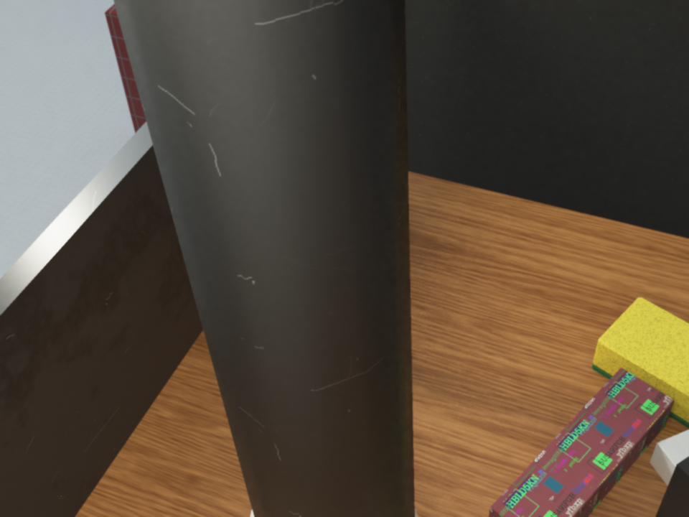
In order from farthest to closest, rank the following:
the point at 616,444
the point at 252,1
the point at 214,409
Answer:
the point at 214,409
the point at 616,444
the point at 252,1

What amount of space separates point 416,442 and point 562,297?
0.213 meters

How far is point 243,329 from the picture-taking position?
322 mm

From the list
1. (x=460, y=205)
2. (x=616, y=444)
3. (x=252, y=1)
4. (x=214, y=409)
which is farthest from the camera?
(x=460, y=205)

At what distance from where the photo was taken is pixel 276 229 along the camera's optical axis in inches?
11.07

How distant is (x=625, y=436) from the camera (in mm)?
705

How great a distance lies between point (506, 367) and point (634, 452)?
0.446 ft

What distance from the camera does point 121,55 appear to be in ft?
6.945

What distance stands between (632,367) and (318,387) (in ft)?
1.604

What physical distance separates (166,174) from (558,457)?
0.490 meters

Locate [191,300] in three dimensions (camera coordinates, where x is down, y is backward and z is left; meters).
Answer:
(0.037, -0.809, 0.135)

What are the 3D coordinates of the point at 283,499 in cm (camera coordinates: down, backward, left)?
(10.7, -40.5, 2.7)

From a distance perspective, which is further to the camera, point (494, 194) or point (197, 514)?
point (494, 194)

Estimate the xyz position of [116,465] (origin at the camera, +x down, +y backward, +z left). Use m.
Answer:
(0.169, -0.749, 0.186)

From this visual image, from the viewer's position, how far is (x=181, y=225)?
30.8 centimetres

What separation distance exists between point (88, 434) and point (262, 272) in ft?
1.513

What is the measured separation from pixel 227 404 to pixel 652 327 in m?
0.501

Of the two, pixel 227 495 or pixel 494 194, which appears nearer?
pixel 227 495

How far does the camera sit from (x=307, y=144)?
0.853 feet

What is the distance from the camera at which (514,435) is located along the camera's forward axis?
75.4cm

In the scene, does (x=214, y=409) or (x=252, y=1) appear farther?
(x=214, y=409)

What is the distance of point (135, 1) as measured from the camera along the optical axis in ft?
0.779

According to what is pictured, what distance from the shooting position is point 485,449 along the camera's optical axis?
746mm
